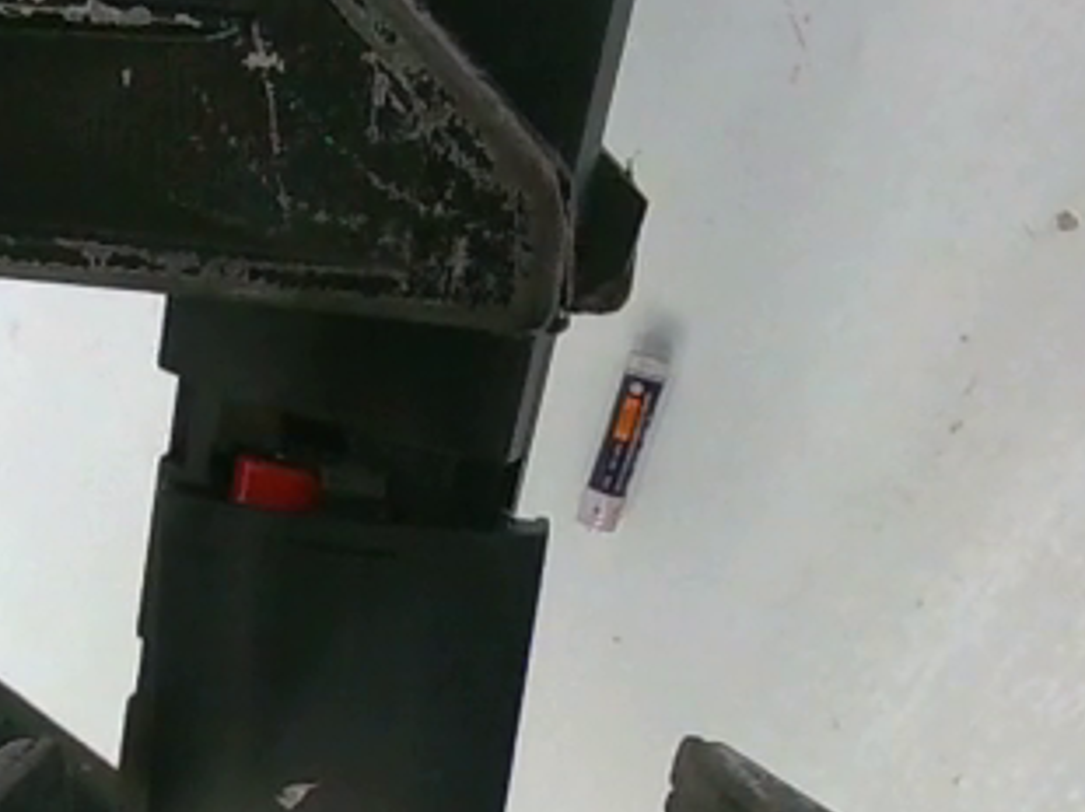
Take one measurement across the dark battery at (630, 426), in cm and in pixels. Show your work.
Actual size ≈ 4.3 cm
Edge pixels: (596, 526), (655, 354)
Apparent size = √((655 - 596)² + (526 - 354)²) = 182 px
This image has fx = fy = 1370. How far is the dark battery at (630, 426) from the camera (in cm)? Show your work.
Distance from the camera = focal length · actual size / apparent size = 1370 · 4.3 / 182 = 32.4 cm
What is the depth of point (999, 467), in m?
0.30
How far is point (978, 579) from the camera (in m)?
0.31
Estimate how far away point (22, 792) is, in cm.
12.9
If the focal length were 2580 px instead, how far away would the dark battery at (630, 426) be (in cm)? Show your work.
Distance from the camera = focal length · actual size / apparent size = 2580 · 4.3 / 182 = 61.0 cm
